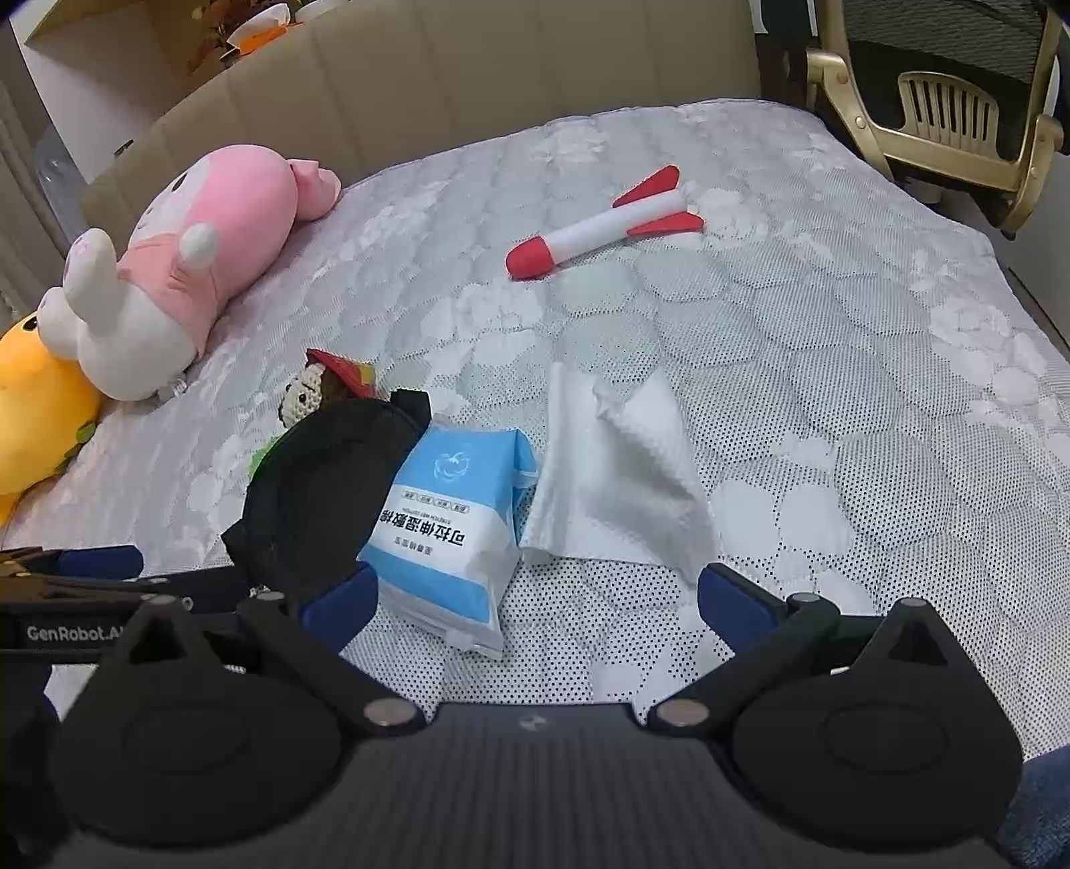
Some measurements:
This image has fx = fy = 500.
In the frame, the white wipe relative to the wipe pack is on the right.
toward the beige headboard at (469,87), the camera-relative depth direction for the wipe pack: farther
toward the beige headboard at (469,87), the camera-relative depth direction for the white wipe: farther
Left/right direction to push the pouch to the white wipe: right.
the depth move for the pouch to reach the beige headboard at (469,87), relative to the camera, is farther
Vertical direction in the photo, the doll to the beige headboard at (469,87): up.
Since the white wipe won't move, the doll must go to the right in the image to meet it.
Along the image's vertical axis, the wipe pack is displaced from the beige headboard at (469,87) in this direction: down.
